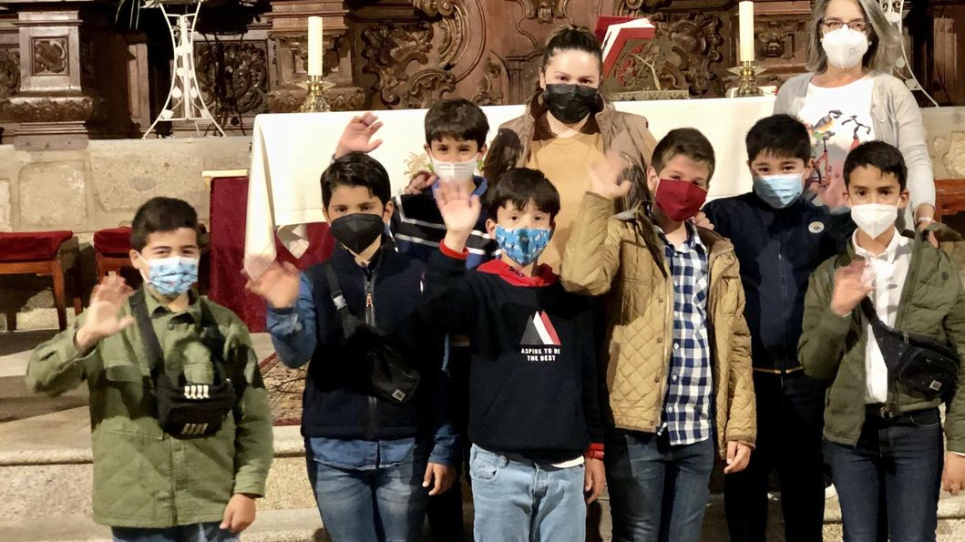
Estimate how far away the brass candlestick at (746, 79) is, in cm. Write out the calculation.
Edges: (747, 61), (747, 97)
Physical size ≈ 15.2 cm
Size in the image = 97 − 61 = 36 px
Focal length ≈ 1360 px
Depth = focal length × physical size / size in the image = 1360 × 15.2 / 36 = 574.2 cm
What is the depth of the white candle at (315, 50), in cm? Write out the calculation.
Edges: (315, 15), (315, 76)
Physical size ≈ 25.3 cm
Size in the image = 76 − 15 = 61 px
Depth = focal length × physical size / size in the image = 1360 × 25.3 / 61 = 564.1 cm
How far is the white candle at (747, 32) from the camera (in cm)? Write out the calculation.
Edges: (746, 0), (746, 63)
Physical size ≈ 26.4 cm
Size in the image = 63 − 0 = 63 px
Depth = focal length × physical size / size in the image = 1360 × 26.4 / 63 = 569.9 cm
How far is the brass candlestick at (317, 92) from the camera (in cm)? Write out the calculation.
Edges: (315, 75), (315, 112)
Physical size ≈ 15.7 cm
Size in the image = 112 − 75 = 37 px
Depth = focal length × physical size / size in the image = 1360 × 15.7 / 37 = 577.1 cm
